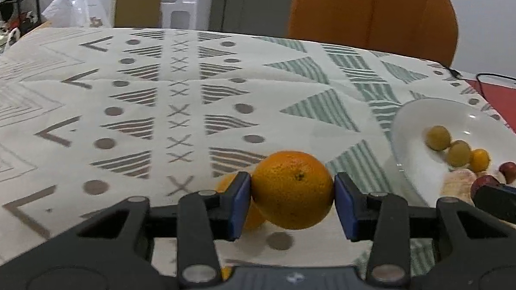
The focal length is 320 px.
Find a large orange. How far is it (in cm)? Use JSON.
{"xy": [291, 184], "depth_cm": 13.2}
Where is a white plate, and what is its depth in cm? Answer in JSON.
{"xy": [426, 168], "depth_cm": 28.7}
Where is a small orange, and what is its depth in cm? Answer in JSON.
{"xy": [478, 162], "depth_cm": 28.7}
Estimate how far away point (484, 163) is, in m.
0.285
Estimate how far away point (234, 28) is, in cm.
165.3
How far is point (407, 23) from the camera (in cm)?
77.4
